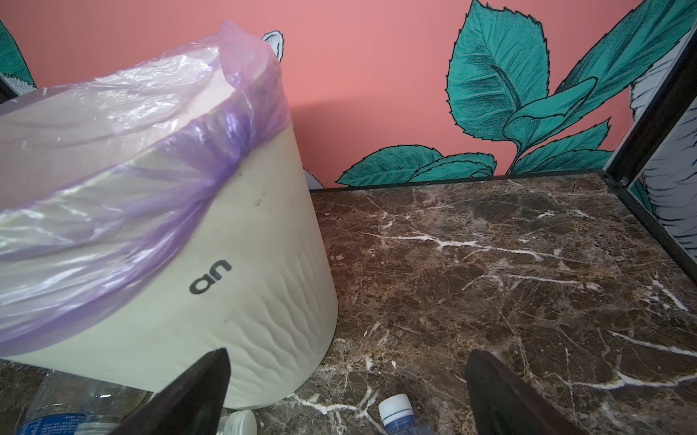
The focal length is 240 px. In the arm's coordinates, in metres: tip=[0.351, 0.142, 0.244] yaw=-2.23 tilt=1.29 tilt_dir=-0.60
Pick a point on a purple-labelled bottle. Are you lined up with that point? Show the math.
Purple-labelled bottle: pixel (394, 408)
Where the gripper would land if it went straight down: below the image
Offset right in the image ≈ 0.014 m
Offset up in the image ≈ 0.025 m
Image right, in the arm's axes = (cos(yaw), sin(yaw)) = (cos(-2.23), sin(-2.23)) = (-0.612, -0.790)
Image up, in the arm's axes = (-sin(yaw), cos(yaw)) = (0.790, -0.612)
Move = offset right · image right + offset up · image up = 0.014 · (-0.612, -0.790) + 0.025 · (0.790, -0.612) = (0.011, -0.026) m
Goal = tip + move = (0.351, 0.142) + (0.011, -0.026) = (0.362, 0.116) m
Distance to move = √(0.011² + (-0.026)²) = 0.028 m
Lined up (within 0.02 m)? 0.028 ≥ 0.02, so no
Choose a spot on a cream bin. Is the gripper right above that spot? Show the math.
Cream bin: pixel (226, 301)
Where the gripper would land if it went straight down: below the image
Offset right in the image ≈ -0.078 m
Offset up in the image ≈ 0.046 m
Image right, in the arm's axes = (cos(yaw), sin(yaw)) = (cos(-2.23), sin(-2.23)) = (-0.612, -0.790)
Image up, in the arm's axes = (-sin(yaw), cos(yaw)) = (0.790, -0.612)
Move = offset right · image right + offset up · image up = -0.078 · (-0.612, -0.790) + 0.046 · (0.790, -0.612) = (0.084, 0.033) m
Goal = tip + move = (0.351, 0.142) + (0.084, 0.033) = (0.435, 0.175) m
Distance to move = √(0.084² + 0.033²) = 0.090 m
Lined up (within 0.02 m)? 0.090 ≥ 0.02, so no
